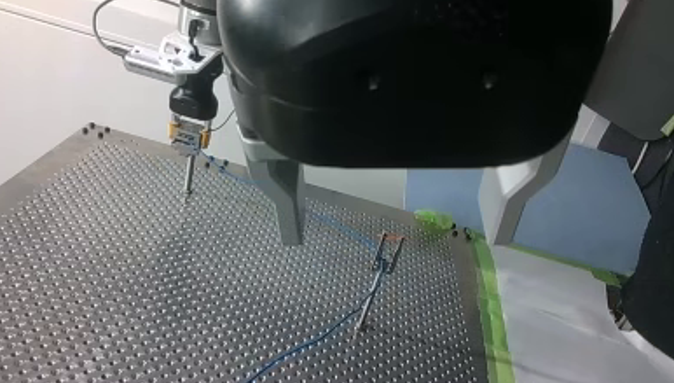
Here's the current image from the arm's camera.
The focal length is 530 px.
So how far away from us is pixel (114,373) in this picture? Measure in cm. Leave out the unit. 60.2
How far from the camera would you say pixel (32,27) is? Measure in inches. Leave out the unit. 58.2
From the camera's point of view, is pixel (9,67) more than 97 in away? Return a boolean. False
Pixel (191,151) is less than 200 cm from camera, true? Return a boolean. True
